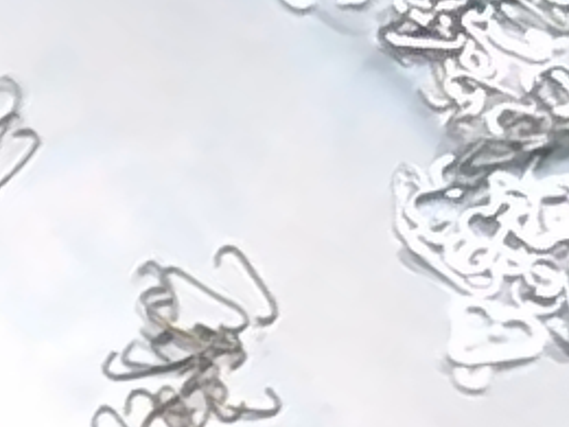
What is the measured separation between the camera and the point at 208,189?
19.50 inches

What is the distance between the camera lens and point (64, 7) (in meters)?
0.538

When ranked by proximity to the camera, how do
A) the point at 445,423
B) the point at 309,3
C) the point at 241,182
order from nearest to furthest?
the point at 445,423, the point at 241,182, the point at 309,3

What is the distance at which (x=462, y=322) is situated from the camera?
474 millimetres

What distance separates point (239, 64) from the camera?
1.740ft

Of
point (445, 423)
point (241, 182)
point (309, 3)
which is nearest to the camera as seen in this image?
point (445, 423)

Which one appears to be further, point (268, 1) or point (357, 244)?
point (268, 1)

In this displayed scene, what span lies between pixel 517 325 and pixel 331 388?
7.2 cm

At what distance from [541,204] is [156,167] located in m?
0.145

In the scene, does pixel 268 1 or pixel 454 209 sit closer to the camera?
pixel 454 209

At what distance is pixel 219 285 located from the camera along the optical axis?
475 millimetres

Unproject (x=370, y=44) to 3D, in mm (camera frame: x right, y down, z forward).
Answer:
(35, -69, 542)

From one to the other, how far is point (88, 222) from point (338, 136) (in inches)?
4.09

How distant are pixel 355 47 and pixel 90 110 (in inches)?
4.43

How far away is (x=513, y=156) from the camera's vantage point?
51.7cm

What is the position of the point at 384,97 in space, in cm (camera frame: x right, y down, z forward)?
(3.9, -4.6, 52.9)

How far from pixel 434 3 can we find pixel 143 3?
121mm

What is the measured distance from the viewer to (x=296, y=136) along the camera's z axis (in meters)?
0.514

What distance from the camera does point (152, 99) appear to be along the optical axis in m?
0.515

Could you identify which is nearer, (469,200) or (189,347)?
(189,347)

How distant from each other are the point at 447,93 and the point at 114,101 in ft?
0.436

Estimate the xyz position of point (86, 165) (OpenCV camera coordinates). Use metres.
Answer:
(-0.075, -0.018, 0.496)

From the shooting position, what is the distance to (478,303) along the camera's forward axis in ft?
1.575
